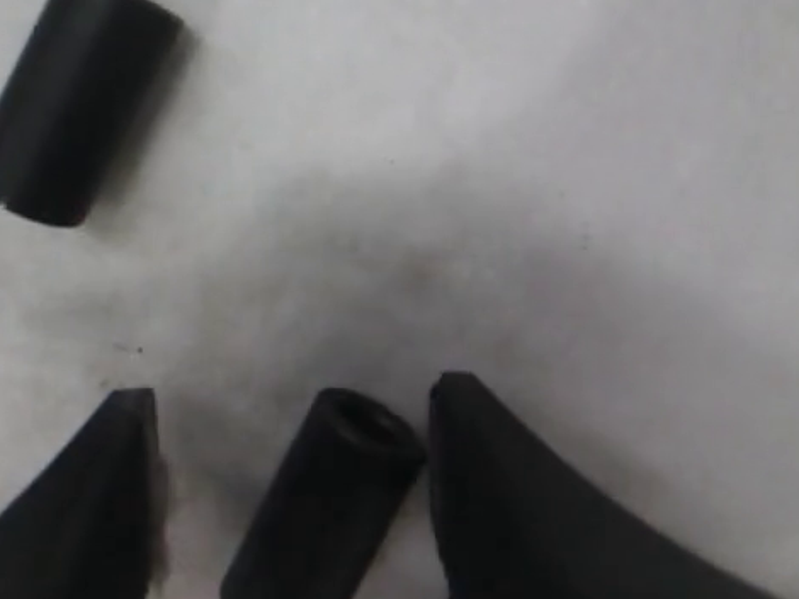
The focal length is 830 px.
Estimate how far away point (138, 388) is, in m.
0.112
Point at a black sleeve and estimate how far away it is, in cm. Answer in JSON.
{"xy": [323, 507], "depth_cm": 11.1}
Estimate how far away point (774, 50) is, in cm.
11.2
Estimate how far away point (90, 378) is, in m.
0.121
